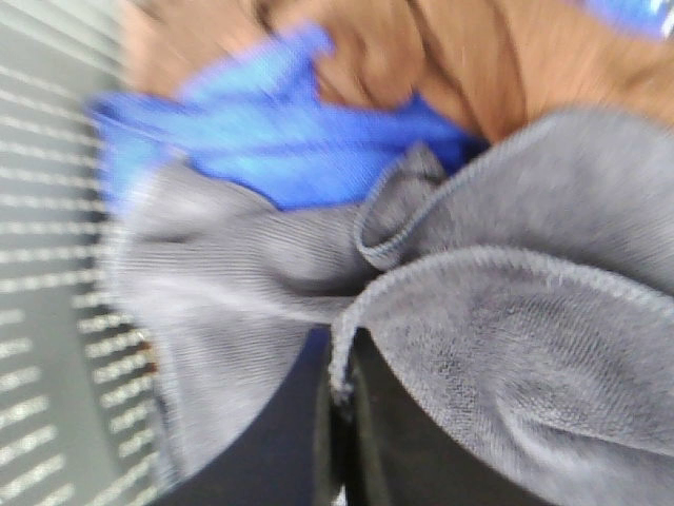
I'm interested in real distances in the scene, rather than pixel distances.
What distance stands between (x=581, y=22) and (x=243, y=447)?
0.171 meters

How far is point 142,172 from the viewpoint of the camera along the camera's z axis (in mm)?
198

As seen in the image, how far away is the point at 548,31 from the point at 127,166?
0.548 feet

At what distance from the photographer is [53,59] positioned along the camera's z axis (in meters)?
0.226

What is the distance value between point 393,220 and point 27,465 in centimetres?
14.3

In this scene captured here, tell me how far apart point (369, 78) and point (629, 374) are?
0.136 metres

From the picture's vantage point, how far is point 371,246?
18.9 cm

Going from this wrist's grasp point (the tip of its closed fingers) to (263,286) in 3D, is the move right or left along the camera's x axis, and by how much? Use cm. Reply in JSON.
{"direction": "left", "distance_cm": 2.5}

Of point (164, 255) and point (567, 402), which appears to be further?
point (164, 255)

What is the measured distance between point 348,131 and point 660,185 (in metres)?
0.114

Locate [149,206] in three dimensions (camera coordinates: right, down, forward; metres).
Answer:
(-0.070, -0.009, 0.196)

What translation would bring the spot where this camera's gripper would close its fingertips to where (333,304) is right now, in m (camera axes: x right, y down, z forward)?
(-0.001, -0.005, 0.065)

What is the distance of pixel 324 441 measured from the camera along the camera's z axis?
7.4 centimetres

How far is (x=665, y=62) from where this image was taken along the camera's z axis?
171mm

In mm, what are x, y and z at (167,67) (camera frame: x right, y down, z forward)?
(-73, -70, 227)

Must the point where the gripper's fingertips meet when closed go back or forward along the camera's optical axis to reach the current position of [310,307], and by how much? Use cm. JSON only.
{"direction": "forward", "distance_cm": 6.3}

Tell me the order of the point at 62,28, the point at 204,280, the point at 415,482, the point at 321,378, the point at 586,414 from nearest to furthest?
the point at 415,482
the point at 321,378
the point at 586,414
the point at 204,280
the point at 62,28

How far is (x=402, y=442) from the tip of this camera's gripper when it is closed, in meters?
0.048

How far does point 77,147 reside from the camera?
22.8cm

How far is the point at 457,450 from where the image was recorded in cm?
7.2

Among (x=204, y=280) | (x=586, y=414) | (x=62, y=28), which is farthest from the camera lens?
(x=62, y=28)

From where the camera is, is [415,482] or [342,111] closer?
[415,482]

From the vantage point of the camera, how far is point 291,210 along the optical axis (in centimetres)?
21.1

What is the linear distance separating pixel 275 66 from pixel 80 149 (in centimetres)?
10.0

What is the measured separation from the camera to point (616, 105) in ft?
0.559

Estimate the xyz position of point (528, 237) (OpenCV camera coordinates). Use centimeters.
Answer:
(6.9, 0.3, 18.7)
